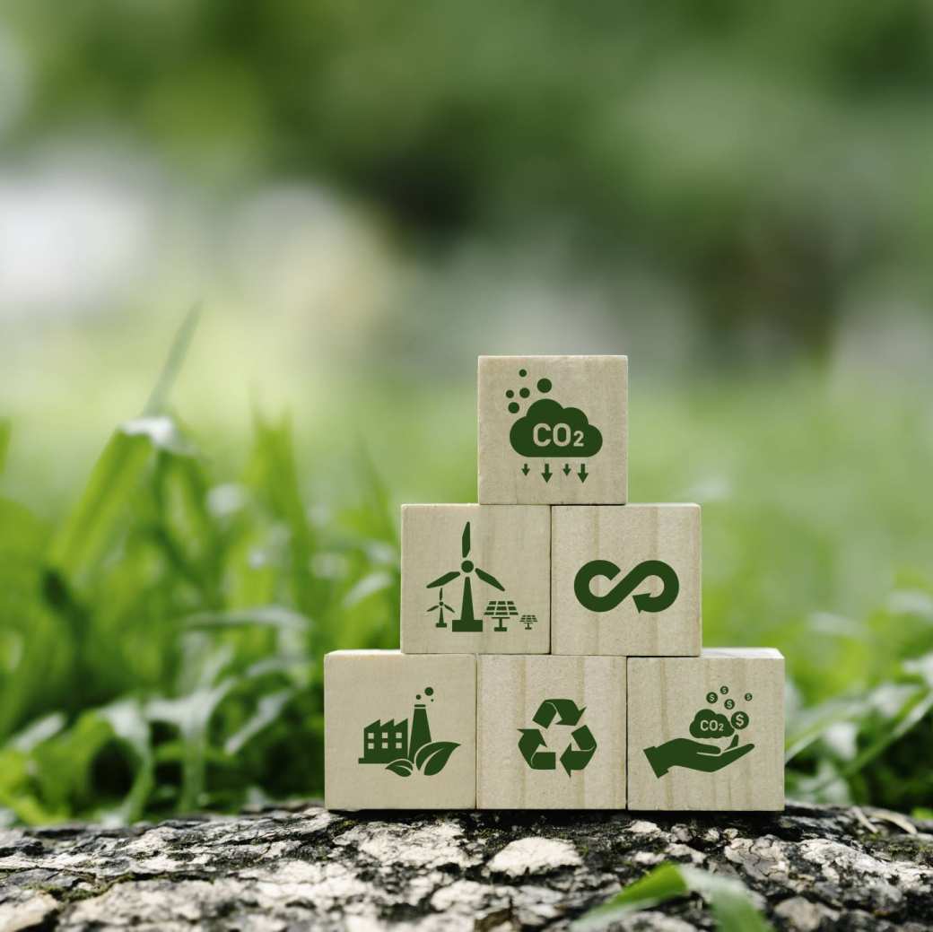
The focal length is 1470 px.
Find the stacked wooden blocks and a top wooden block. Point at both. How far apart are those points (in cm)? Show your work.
Stacked wooden blocks: at (553, 635), depth: about 29.4 cm
Top wooden block: at (553, 430), depth: about 29.7 cm
Gap in the image plane: about 4.1 cm
Depth gap = 29.7 - 29.4 = 0.3 cm
Total distance = sqrt(gap in the image plane^2 + depth gap^2) = sqrt(4.1^2 + 0.3^2) = 4.1 cm
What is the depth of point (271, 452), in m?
0.382
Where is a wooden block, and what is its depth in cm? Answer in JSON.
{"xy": [706, 729], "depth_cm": 29.2}
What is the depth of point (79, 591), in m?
0.347
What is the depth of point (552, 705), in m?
0.292
